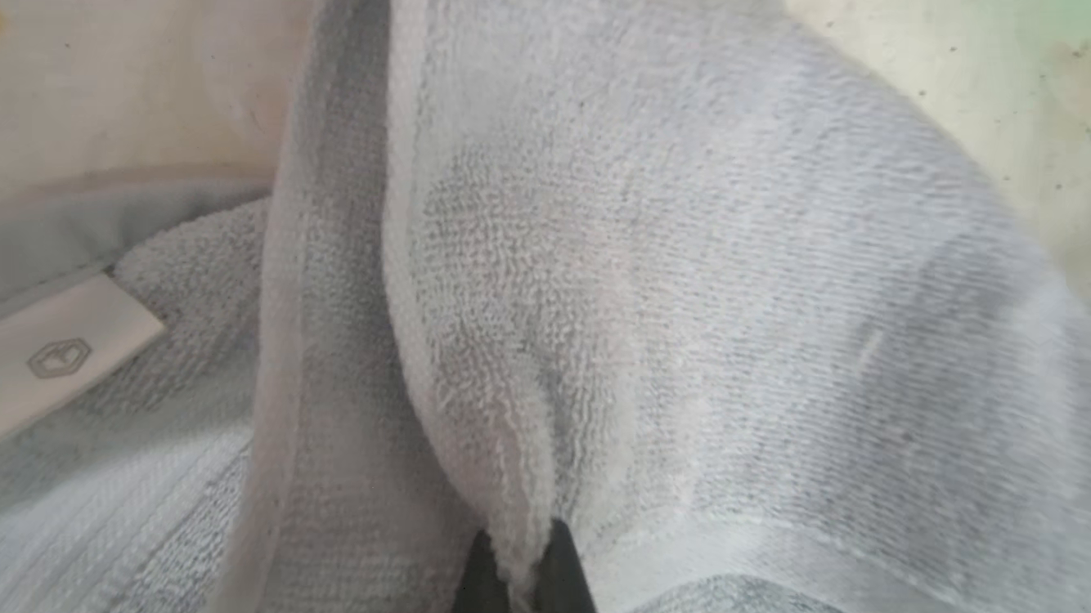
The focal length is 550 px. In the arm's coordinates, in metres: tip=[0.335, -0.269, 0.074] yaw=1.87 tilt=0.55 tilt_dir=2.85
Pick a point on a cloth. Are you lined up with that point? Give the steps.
Cloth: at (643, 290)
Spot straight below the gripper: (447, 444)
Gap right in the picture ≈ 0.028 m
Gap up in the picture ≈ 0.043 m
Picture right, in the arm's axes = (cos(yaw), sin(yaw)) = (cos(1.87), sin(1.87)) = (-0.295, 0.956)
Picture up, in the arm's axes = (-sin(yaw), cos(yaw)) = (-0.956, -0.295)
Move = gap right · picture right + gap up · picture up = 0.028 · (-0.295, 0.956) + 0.043 · (-0.956, -0.295) = (-0.049, 0.014) m
Target = tip + move = (0.335, -0.269) + (-0.049, 0.014) = (0.286, -0.255) m
Distance to move = √((-0.049)² + 0.014²) = 0.051 m
Lined up (within 0.02 m)? 0.051 ≥ 0.02, so no
